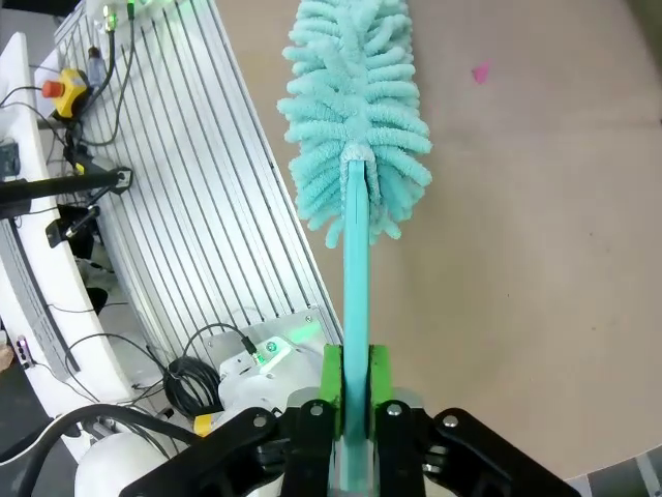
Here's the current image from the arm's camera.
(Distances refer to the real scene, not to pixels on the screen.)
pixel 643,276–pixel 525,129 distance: 8 inches.
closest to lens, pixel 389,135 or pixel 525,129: Pixel 389,135.
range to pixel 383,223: 6 inches.
